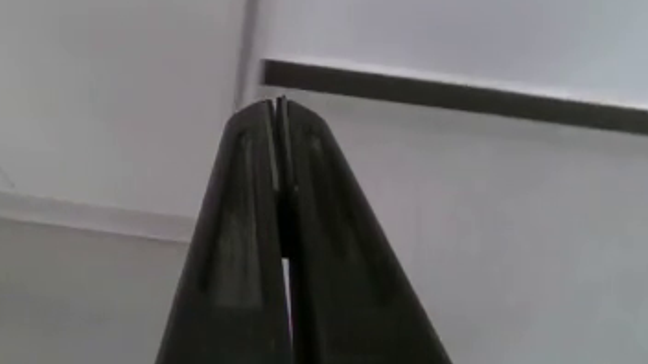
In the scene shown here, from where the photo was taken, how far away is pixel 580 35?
964 mm

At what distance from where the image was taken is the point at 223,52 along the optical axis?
0.454 metres

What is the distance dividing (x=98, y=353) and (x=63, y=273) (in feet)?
0.478

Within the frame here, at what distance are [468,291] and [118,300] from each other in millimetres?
586

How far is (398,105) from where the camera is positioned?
1.147 meters

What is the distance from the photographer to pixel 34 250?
3.129 feet

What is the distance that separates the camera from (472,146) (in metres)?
1.154

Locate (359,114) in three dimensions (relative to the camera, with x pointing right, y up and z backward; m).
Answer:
(0.060, 0.126, -1.130)

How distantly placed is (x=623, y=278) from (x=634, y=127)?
0.939 ft

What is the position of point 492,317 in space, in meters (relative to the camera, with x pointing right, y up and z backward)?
(0.272, -0.223, -1.062)

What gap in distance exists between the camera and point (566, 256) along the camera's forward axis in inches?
44.10

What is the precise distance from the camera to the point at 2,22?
41.4cm

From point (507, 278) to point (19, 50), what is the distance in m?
0.885

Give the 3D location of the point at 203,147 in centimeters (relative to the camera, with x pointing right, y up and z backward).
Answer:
(-12.8, 3.6, -61.4)

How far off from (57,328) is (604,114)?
103.8cm

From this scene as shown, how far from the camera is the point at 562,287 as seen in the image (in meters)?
1.101

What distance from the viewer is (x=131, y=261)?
38.62 inches

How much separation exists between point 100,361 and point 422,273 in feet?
1.810
